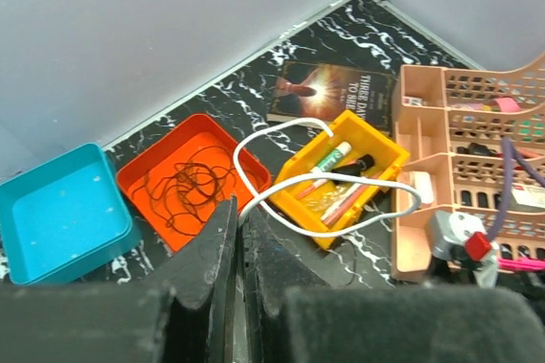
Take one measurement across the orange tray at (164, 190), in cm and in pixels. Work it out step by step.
Real size ≈ 18.8 cm
Edge pixels: (144, 216), (235, 147)
Size in the image = √((235 - 144)² + (216 - 147)²) = 114 px
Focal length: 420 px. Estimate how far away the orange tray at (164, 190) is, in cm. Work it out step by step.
Distance = focal length · real size / size in the image = 420 · 18.8 / 114 = 69.3 cm
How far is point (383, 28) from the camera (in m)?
0.84
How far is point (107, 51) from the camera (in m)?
0.64
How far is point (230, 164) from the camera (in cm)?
70.4
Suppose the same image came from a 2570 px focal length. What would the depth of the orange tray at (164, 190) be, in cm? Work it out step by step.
Distance = focal length · real size / size in the image = 2570 · 18.8 / 114 = 423.8 cm
